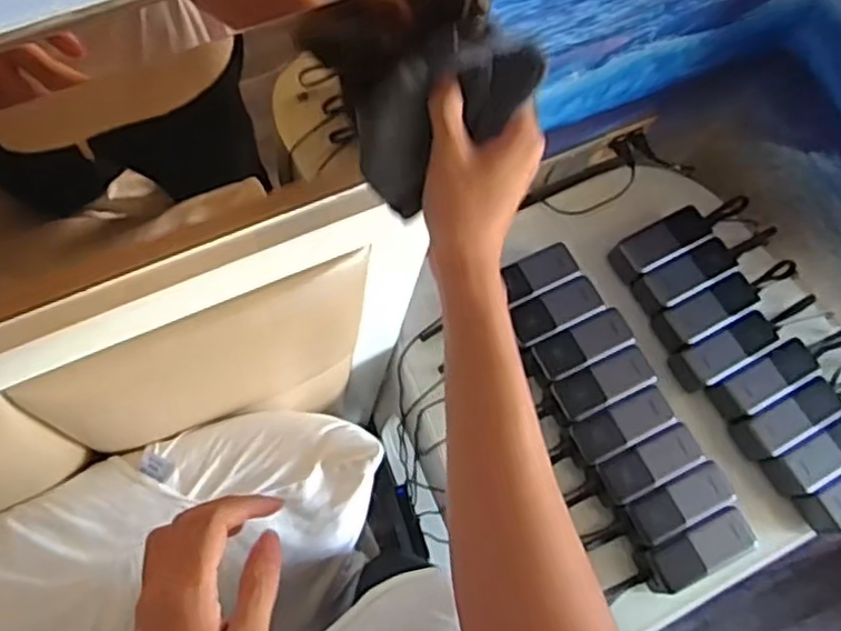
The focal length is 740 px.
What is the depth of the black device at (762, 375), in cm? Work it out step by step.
Edges: (718, 411), (810, 352)
True size ≈ 14.7 cm
Size in pixels = √((810 − 718)² + (411 − 352)²) = 109 px
Distance from the camera = focal length × true size / size in pixels = 740 × 14.7 / 109 = 99.8 cm
